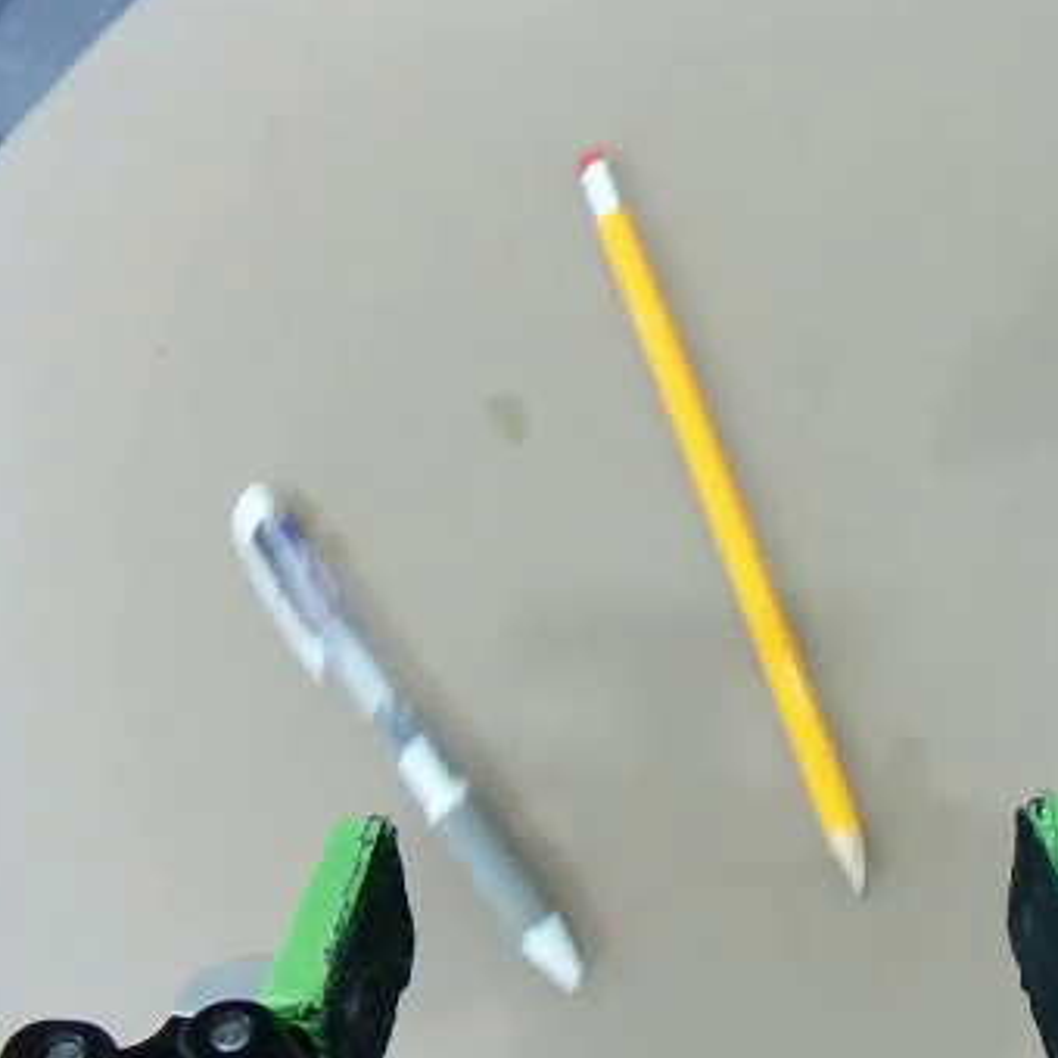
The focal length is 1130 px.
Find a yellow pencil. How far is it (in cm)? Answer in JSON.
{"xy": [648, 309], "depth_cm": 25.6}
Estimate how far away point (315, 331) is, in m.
0.28
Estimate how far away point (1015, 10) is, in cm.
24.9
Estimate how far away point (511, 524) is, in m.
0.27
